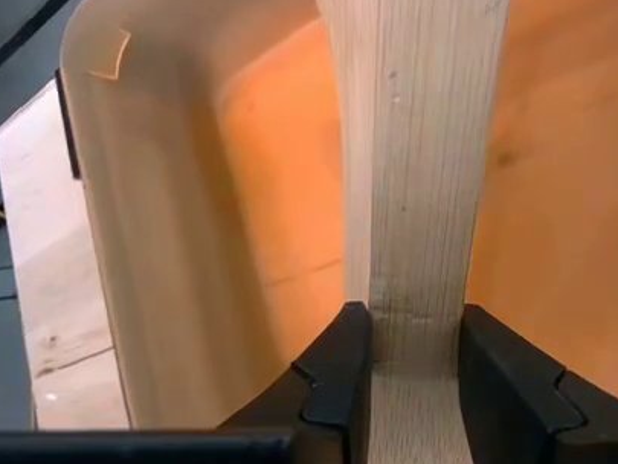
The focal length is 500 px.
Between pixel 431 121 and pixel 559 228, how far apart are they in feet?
0.296

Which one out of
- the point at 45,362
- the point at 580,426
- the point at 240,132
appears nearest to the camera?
the point at 580,426

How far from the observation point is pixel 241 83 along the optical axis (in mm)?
224

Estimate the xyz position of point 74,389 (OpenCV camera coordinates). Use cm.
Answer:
(-13.2, 9.0, 29.3)

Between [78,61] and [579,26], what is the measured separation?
172 millimetres

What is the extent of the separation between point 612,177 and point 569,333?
0.161 ft

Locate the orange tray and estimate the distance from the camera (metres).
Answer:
[608,199], 0.139 metres

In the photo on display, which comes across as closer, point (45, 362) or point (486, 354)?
point (486, 354)

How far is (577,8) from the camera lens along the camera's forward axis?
0.481ft

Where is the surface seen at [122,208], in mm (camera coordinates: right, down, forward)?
(-66, -8, 186)

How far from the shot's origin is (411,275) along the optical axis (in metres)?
0.088

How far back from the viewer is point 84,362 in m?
0.290

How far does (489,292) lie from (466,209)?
0.283 ft

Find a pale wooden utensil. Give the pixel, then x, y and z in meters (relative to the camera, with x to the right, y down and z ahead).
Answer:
(412, 139), at (0.017, -0.015, 0.081)

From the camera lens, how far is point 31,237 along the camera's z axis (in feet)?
1.074

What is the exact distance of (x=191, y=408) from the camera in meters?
0.180

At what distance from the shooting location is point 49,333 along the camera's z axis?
31.1 cm

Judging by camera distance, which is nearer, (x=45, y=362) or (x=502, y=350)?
(x=502, y=350)

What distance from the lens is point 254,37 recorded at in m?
0.214
